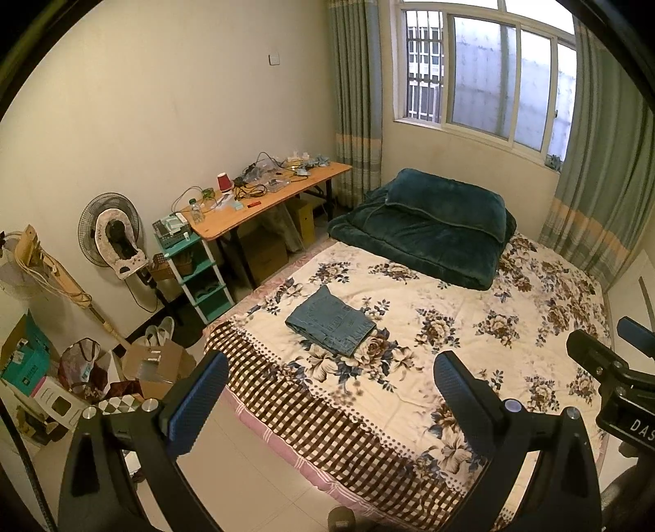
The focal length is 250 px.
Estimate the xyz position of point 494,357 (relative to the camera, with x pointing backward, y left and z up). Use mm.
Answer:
(-779, -636, -310)

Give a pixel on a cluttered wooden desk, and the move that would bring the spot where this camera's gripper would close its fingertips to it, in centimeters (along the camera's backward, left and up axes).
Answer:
(265, 200), offset (-120.9, 36.0, 46.7)

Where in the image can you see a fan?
(110, 232)

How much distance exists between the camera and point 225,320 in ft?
3.292

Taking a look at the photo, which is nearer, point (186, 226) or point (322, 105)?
point (186, 226)

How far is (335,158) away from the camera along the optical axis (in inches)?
87.13

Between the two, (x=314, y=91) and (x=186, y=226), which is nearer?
(x=186, y=226)

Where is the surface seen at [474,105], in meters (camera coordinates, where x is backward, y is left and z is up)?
(-1.274, -1.055, 1.252)

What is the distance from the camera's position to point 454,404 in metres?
0.096

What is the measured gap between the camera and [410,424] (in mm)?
639

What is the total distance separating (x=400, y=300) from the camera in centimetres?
101.9

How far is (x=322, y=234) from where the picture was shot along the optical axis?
6.956 ft

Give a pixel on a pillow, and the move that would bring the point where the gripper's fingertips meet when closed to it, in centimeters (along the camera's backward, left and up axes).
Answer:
[447, 200], offset (-102.2, -60.9, 43.0)

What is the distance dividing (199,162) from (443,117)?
1.778 meters

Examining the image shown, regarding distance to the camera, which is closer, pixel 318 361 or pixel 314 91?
pixel 318 361

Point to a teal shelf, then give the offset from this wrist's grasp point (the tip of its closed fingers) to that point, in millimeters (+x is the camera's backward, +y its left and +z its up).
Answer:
[196,269], offset (-1142, 748, 75)

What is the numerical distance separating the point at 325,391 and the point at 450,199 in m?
1.080

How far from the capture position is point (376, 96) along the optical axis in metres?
1.566

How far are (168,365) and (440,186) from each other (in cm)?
176.4

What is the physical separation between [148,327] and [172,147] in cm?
123.2

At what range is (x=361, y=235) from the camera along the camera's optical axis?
1.275 meters

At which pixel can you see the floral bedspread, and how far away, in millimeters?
(470, 327), 891 millimeters
